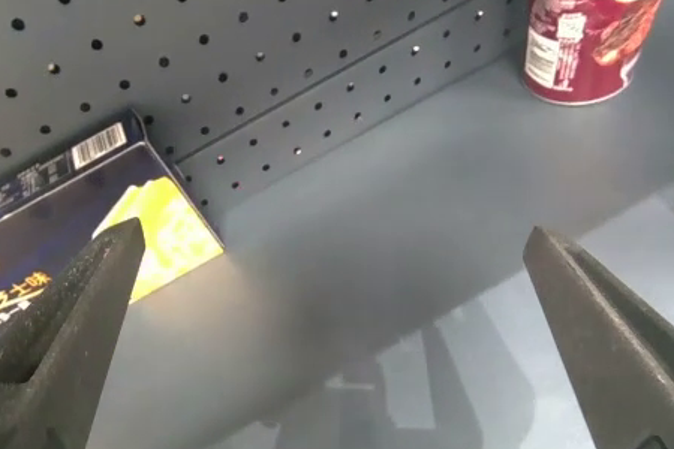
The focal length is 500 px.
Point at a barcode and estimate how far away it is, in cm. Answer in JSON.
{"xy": [107, 141], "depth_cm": 26.3}
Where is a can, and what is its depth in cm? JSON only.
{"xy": [589, 27], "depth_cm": 28.2}
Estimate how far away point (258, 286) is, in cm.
31.7
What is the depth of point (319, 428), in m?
0.255
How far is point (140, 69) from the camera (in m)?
0.268
